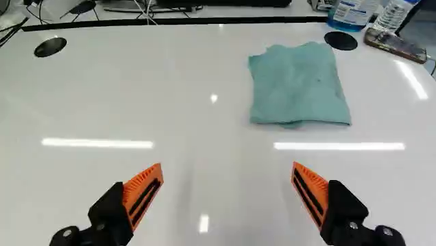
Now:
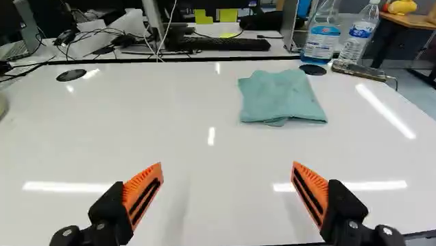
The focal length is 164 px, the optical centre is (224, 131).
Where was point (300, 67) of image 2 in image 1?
[326, 37]
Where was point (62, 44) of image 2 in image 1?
[33, 3]
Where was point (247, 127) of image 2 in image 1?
[257, 128]
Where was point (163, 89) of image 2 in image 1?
[158, 70]
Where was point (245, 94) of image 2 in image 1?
[257, 80]
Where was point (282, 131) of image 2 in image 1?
[298, 135]
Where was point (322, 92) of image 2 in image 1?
[349, 77]
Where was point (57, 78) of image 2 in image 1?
[35, 53]
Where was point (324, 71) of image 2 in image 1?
[355, 44]
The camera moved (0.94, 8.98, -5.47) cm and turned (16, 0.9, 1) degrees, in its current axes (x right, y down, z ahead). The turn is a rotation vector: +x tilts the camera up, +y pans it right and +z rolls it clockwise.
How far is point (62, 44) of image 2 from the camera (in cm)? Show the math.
Same point in image 1: (33, 3)
Lens distortion: too large to triangulate
Estimated depth ≈ 60.5 cm
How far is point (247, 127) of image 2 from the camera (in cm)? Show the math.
Same point in image 1: (257, 128)
Lens distortion: small
Corrected for the turn = (257, 128) rotated by (-16, -0.9, -1) degrees = (256, 174)
Shift in y = 174 − 127 = 47 px
Pixels from centre = 174 − 131 = 43 px
Depth = (focal length × move down − pixels from centre × move ahead) ÷ shift = (164 × 8.98 − 43 × (-5.47)) ÷ 47 = (1472.72 − (-235.21)) ÷ 47 = 1707.93 ÷ 47 = 36.3 cm
